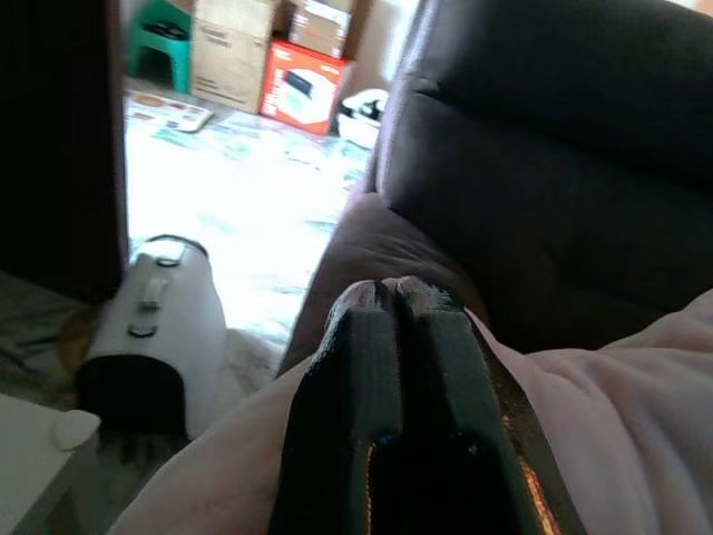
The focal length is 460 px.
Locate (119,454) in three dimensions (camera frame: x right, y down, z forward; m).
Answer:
(-0.447, 0.356, 0.843)

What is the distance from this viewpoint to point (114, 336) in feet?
2.629

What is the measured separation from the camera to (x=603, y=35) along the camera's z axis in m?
0.579

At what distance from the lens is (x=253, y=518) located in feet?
0.219

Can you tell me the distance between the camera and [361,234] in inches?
25.19

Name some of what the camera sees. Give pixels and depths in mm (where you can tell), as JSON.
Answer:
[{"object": "green stool", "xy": [167, 42]}, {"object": "white appliance", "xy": [146, 336], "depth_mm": 806}]

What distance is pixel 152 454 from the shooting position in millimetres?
858

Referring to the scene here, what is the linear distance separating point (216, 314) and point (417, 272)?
1.951 ft

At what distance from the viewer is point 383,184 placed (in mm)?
710

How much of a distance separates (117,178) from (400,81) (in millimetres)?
595

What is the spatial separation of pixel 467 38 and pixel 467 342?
2.104ft

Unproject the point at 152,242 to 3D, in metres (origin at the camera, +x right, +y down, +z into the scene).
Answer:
(-0.464, -0.051, 1.016)

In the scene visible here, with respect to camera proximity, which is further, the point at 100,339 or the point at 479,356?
the point at 100,339

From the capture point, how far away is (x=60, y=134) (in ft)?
2.869

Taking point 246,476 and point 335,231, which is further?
point 335,231

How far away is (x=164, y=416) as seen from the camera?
871 millimetres

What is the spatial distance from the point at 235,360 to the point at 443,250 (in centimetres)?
64.2

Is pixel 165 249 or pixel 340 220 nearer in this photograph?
pixel 340 220
